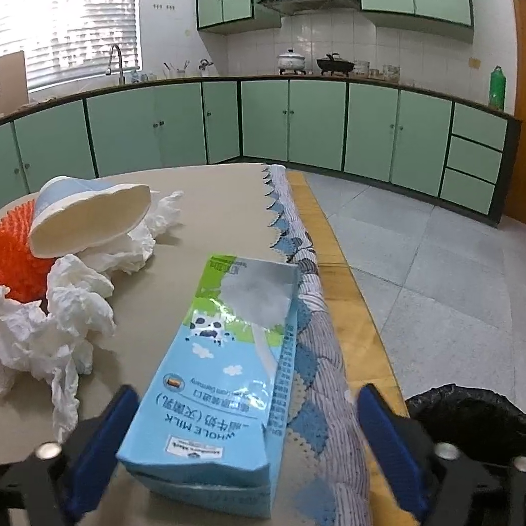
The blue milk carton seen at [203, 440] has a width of 55mm.
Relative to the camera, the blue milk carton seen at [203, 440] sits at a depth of 89mm.
